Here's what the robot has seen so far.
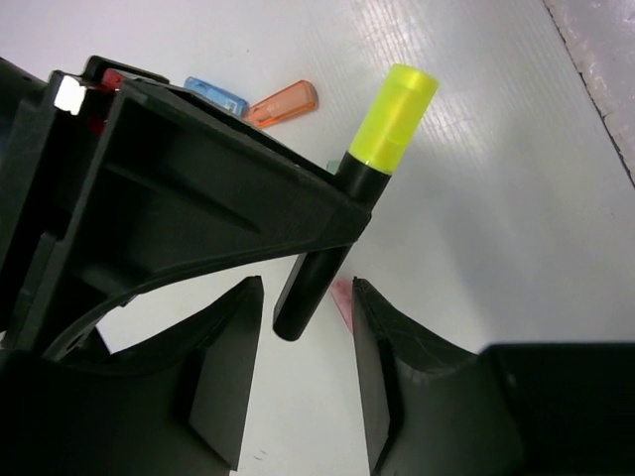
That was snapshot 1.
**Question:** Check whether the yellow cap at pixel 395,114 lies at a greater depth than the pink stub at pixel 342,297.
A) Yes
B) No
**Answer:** B

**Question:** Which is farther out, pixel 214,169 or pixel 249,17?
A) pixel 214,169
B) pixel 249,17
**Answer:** B

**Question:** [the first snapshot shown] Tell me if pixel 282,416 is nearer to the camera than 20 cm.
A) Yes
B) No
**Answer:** B

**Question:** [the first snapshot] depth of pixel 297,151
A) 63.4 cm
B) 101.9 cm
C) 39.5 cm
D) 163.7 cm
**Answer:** C

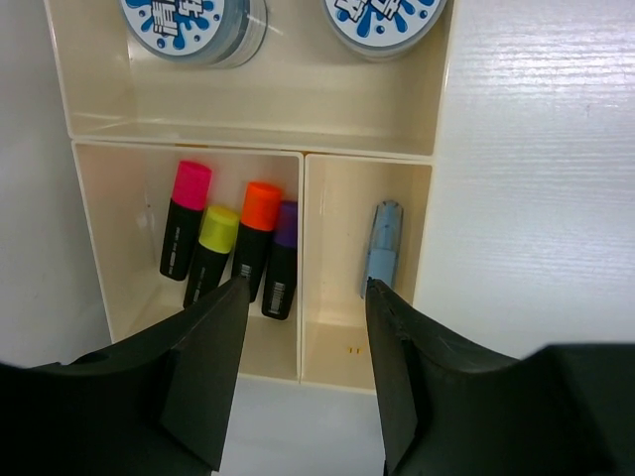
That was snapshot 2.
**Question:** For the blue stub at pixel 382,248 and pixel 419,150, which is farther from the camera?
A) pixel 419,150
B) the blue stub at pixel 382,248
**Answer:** B

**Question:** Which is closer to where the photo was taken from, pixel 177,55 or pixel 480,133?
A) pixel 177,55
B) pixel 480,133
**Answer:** A

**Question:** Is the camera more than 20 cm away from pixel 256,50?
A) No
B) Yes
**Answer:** B

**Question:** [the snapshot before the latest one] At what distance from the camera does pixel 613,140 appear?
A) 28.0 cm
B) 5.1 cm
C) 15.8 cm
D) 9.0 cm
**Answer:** A

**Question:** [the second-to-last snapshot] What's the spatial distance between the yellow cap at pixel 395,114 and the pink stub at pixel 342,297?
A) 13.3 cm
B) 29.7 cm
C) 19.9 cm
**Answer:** B

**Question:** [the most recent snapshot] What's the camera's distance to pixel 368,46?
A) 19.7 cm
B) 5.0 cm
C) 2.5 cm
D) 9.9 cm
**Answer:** A

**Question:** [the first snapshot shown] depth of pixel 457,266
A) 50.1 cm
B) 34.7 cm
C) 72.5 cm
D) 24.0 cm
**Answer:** B

